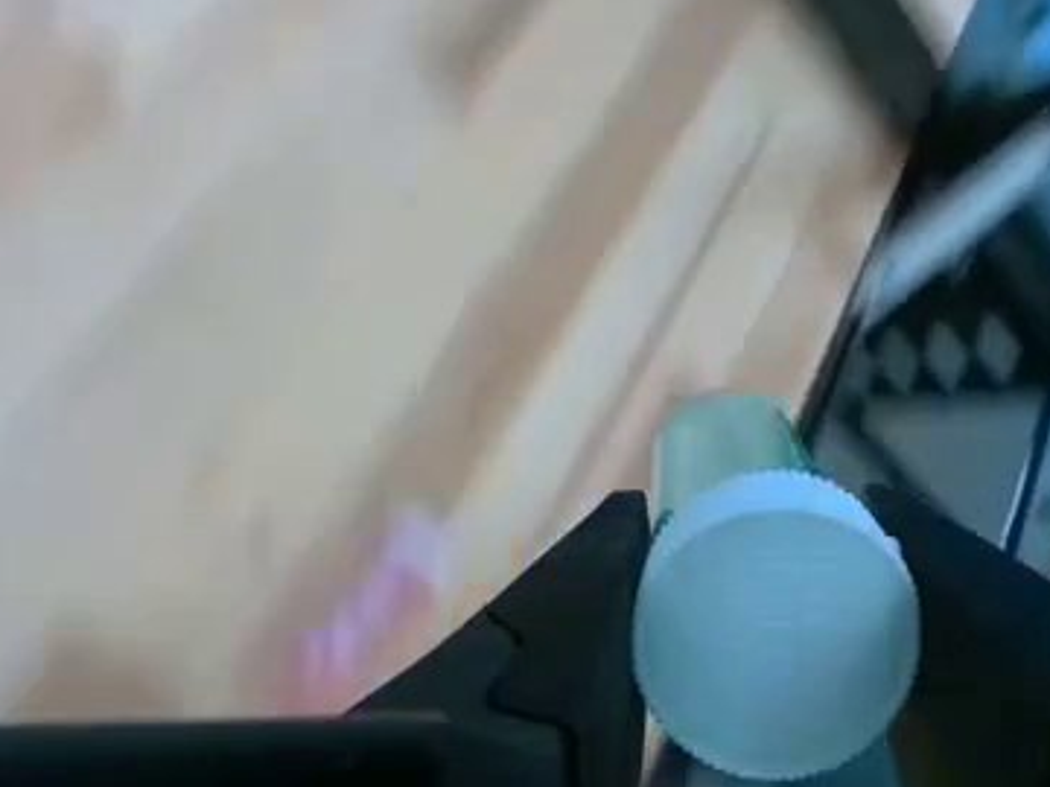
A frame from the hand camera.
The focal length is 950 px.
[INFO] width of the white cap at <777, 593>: 2.3cm.
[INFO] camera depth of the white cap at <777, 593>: 7.6cm.
